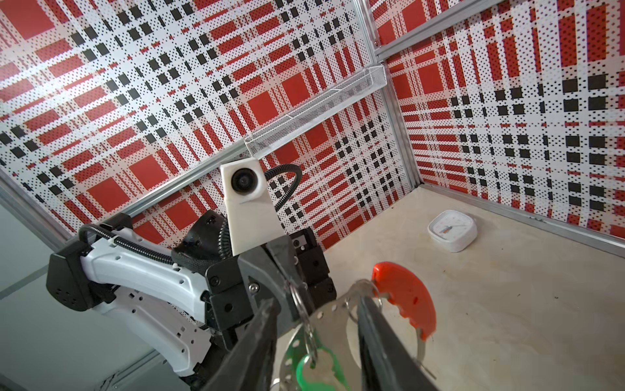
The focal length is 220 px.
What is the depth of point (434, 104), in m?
0.637
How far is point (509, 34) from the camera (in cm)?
40.7
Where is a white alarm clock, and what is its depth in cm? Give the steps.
Pixel: (452, 230)
Edges: (438, 244), (468, 216)
Size in the image = sqrt((468 - 438)^2 + (244 - 216)^2) = 41 px
Physical size: about 9.9 cm
Distance from the camera = focal length * physical size / size in the image = 220 * 9.9 / 41 = 53.1 cm
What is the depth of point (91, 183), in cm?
57.9
